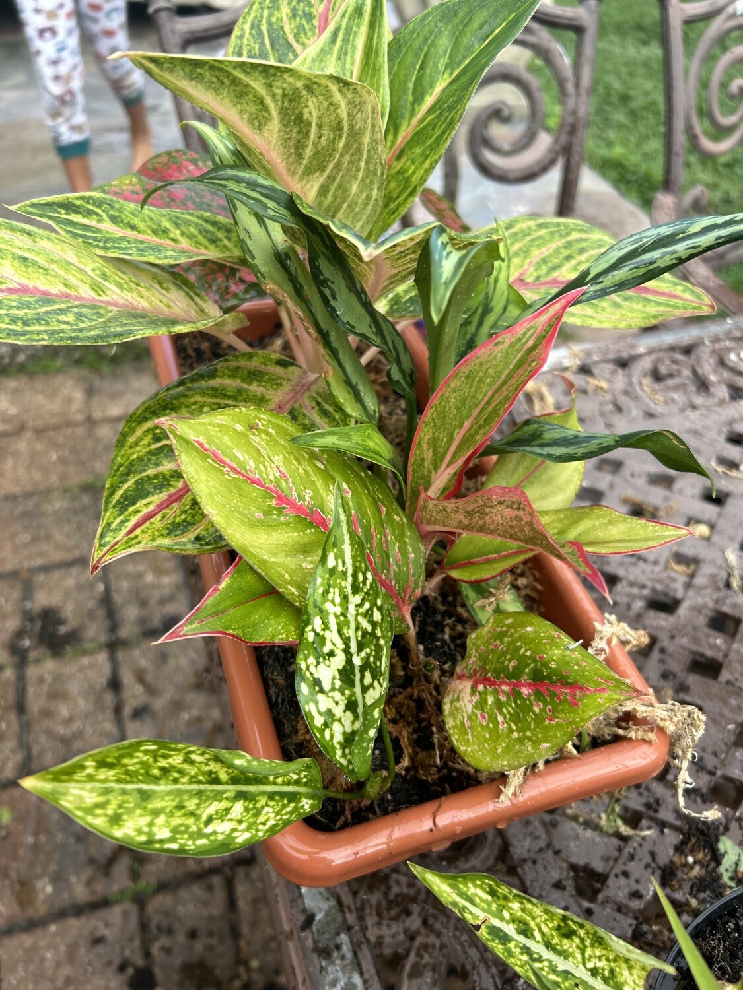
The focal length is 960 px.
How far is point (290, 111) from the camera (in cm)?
41.7
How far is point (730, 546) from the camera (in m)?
0.652
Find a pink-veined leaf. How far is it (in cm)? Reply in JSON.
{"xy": [290, 501], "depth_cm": 44.0}
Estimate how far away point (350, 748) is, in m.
0.417
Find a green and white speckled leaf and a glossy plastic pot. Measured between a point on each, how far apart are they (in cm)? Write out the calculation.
Green and white speckled leaf: pixel (181, 796), depth: about 37.7 cm
Glossy plastic pot: pixel (451, 808), depth: about 46.7 cm
Offset across the image: about 11.9 cm
Depth offset = 46.7 - 37.7 = 9.0 cm
Straight-line distance = sqrt(offset across the image^2 + depth offset^2) = sqrt(11.9^2 + 9.0^2) = 14.9 cm
